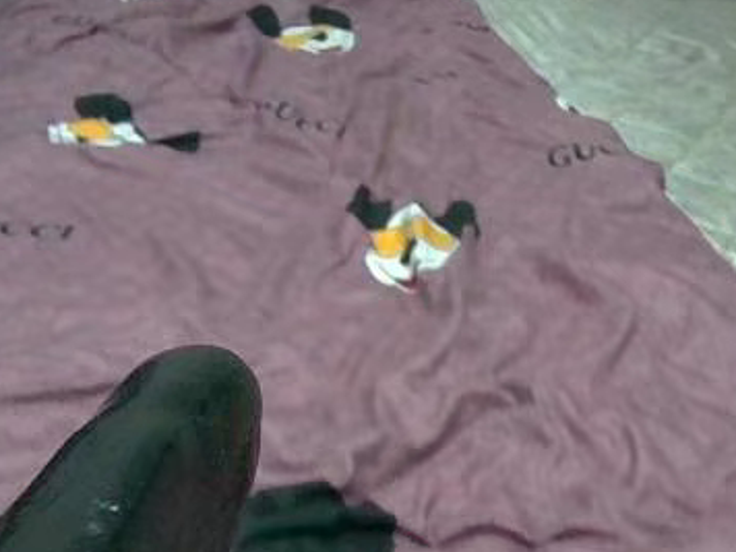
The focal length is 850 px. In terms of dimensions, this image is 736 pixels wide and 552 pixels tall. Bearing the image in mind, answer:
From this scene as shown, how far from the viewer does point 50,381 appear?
1.732 feet

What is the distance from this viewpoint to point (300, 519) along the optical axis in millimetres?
420

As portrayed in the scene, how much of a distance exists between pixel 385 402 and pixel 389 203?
252 millimetres

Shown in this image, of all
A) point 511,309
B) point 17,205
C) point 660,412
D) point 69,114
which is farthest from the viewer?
point 69,114

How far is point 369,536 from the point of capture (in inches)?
16.74

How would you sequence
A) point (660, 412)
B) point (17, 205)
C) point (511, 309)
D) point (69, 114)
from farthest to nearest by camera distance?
1. point (69, 114)
2. point (17, 205)
3. point (511, 309)
4. point (660, 412)

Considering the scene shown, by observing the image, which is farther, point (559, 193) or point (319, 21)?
point (319, 21)

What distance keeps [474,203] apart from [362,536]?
0.37 metres

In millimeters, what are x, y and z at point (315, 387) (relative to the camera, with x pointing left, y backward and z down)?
(33, -524, 70)

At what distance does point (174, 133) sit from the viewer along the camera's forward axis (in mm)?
817

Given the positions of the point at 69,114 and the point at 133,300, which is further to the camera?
the point at 69,114

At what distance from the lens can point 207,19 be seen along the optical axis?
1.02 m

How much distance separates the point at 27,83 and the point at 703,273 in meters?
0.67

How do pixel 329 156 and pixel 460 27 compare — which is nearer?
pixel 329 156

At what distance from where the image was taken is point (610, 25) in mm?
1260

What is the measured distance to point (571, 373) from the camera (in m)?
0.52

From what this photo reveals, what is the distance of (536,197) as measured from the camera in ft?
2.40

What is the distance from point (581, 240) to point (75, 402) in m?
0.39

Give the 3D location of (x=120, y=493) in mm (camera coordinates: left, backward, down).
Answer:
(20, -69, 18)

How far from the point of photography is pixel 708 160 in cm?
86.8

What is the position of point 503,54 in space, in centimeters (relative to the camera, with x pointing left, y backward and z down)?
(-16.6, -104.5, -27.1)

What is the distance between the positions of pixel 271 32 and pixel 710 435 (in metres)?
0.73

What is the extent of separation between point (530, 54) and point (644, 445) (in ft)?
2.52
